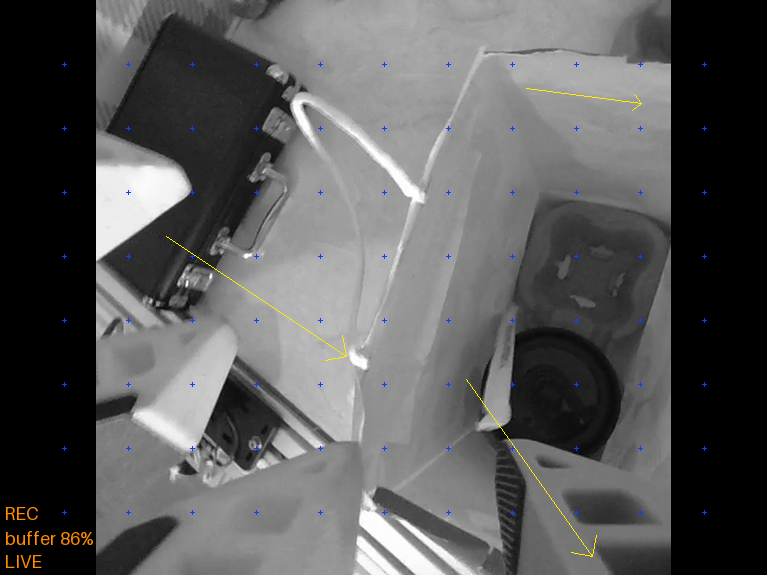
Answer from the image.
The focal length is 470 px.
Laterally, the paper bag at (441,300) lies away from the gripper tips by 7 millimetres right.
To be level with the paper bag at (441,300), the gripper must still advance 142 millimetres.
